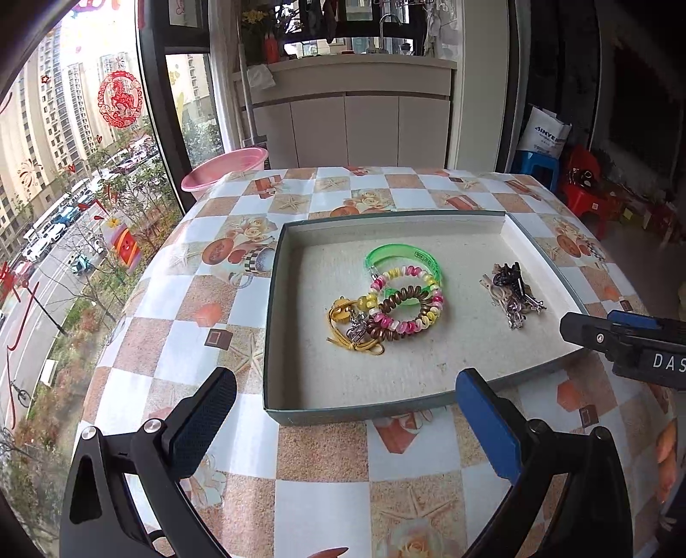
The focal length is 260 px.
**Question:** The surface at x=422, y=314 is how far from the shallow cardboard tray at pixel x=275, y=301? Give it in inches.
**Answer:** The distance is about 4.8 inches.

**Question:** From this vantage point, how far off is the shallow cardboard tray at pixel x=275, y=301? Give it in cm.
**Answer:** I'd say 21.6 centimeters.

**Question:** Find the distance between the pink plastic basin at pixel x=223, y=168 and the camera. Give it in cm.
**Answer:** That's 104.3 centimeters.

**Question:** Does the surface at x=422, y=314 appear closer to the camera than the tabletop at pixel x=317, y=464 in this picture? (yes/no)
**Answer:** No

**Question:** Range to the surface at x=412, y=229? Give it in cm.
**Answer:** Somewhere near 30.6 centimeters.

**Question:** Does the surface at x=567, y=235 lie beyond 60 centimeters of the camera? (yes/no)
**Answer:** No

